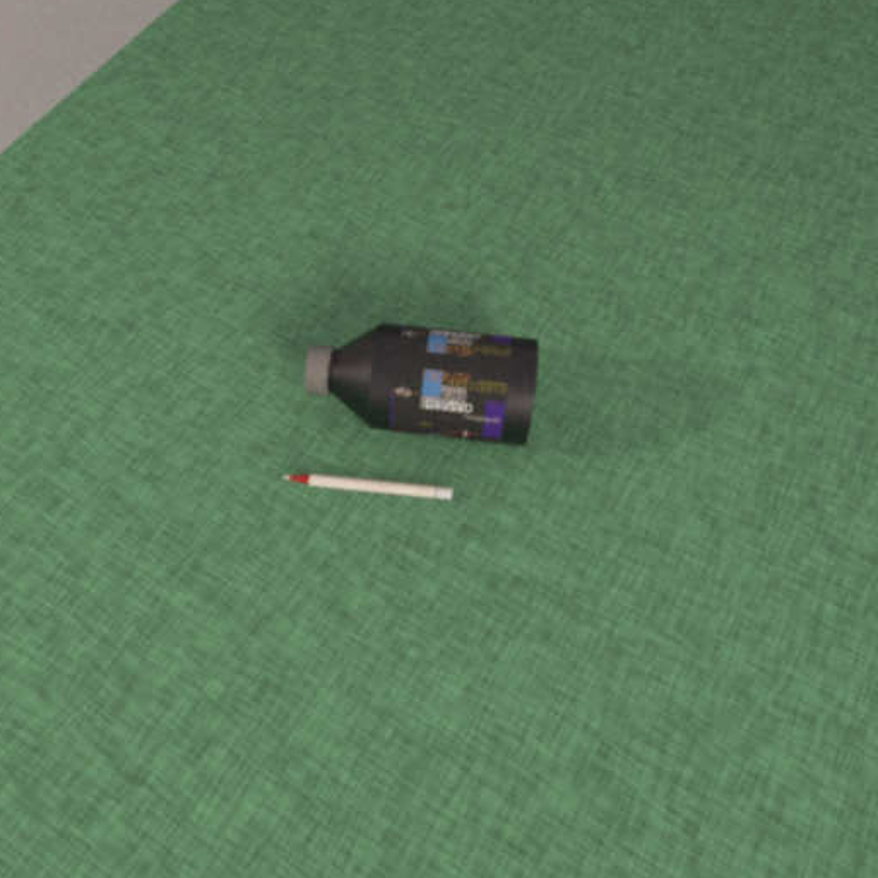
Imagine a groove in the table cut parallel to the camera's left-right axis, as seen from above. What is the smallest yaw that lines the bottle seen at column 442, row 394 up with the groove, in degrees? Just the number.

6

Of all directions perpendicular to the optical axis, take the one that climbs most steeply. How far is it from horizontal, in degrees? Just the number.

26

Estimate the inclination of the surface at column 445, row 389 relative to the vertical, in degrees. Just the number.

54

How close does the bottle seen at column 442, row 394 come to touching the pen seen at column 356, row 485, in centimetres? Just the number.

3

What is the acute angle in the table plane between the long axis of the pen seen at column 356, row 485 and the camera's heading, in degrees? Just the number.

88

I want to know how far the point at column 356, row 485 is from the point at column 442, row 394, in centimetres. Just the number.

8

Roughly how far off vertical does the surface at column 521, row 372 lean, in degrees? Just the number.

80

